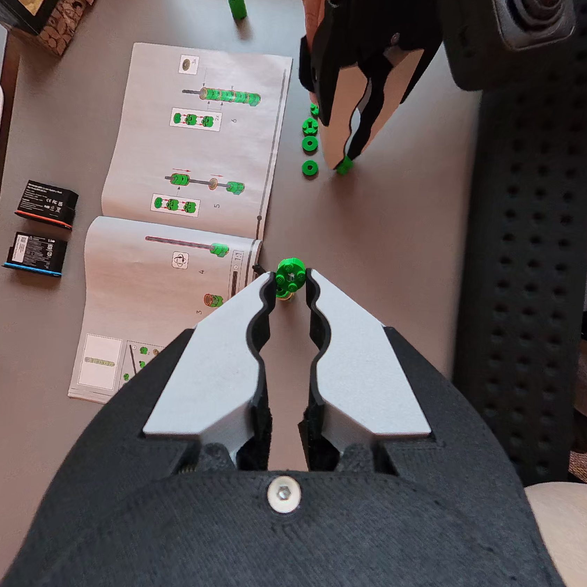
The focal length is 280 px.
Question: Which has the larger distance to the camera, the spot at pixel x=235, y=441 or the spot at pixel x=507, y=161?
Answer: the spot at pixel x=507, y=161

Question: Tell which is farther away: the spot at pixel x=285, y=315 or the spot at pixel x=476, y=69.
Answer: the spot at pixel x=285, y=315

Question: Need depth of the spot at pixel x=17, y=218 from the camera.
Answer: 0.311 metres

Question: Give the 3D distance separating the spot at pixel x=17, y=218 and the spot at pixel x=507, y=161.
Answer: 0.501 metres

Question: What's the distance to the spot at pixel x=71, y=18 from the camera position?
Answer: 0.308 metres

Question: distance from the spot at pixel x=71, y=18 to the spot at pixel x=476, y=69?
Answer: 0.420 metres

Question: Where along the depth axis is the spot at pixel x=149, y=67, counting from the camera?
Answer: 0.308 metres

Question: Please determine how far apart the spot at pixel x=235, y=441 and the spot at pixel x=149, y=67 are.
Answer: 0.394 metres

